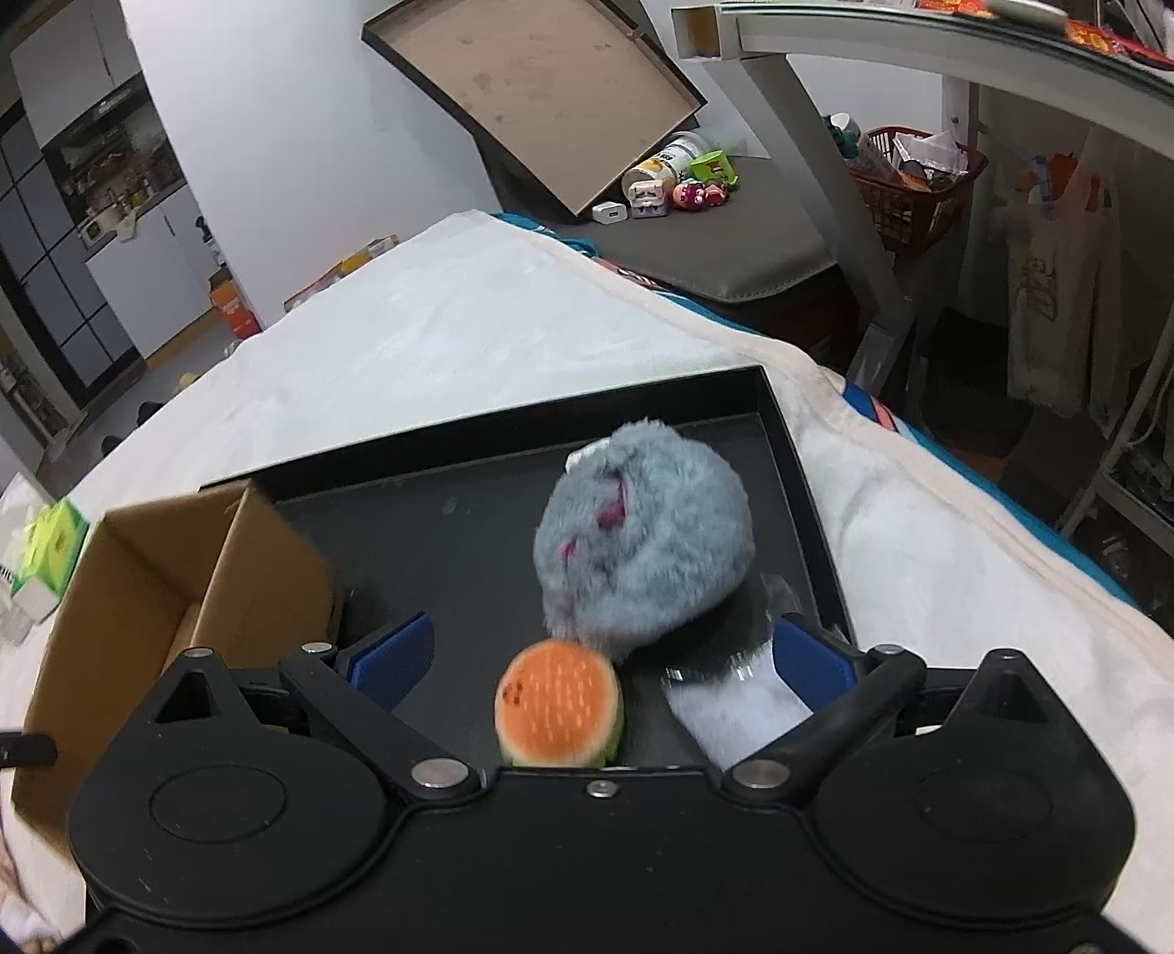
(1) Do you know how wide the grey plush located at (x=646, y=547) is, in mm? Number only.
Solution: 88
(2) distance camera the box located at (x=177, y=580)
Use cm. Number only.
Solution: 26.7
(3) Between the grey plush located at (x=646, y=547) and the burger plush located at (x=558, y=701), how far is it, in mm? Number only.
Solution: 70
